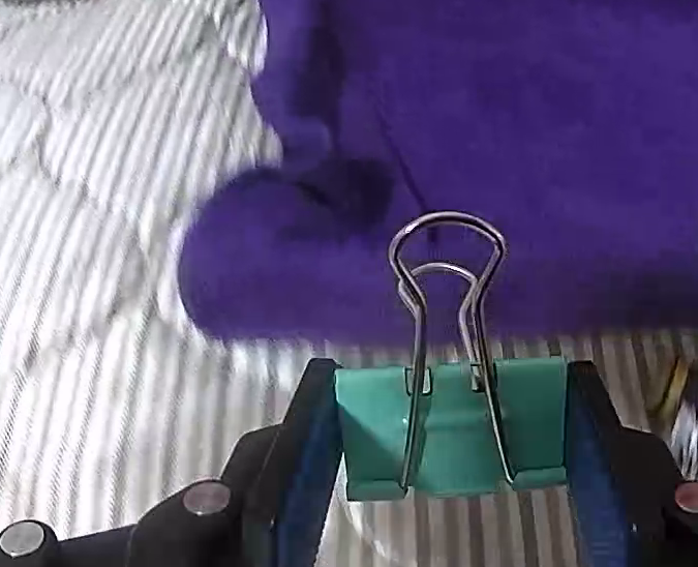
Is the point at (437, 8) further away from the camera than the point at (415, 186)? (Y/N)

Y.

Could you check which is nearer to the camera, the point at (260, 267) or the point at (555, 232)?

The point at (260, 267).

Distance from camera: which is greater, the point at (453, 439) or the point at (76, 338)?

The point at (76, 338).

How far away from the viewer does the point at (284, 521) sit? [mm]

81 mm.

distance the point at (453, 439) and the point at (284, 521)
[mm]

41 mm.

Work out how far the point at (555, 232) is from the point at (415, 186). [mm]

57 mm.

